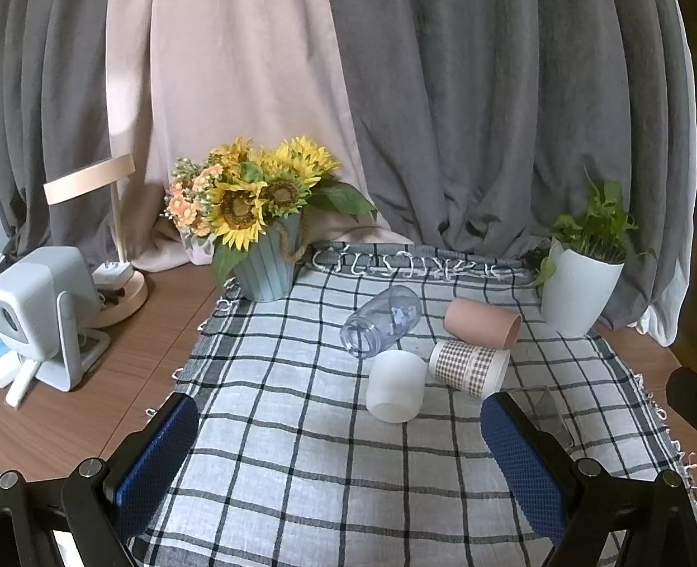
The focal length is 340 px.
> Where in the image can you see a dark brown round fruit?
I'd need a view that shows the dark brown round fruit, and this one doesn't.
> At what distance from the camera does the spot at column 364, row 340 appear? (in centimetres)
Around 48.7 cm.
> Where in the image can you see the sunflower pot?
column 268, row 265
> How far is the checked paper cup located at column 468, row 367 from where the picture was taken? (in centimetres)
Roughly 38.3 cm.
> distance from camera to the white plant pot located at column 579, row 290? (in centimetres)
Somewhere near 45.6 cm.
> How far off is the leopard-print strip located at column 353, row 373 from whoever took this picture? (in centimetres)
I don't see a leopard-print strip.
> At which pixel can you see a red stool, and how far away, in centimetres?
I can't tell, because I don't see any red stool.
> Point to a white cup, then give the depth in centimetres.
column 395, row 386, 35.3 cm
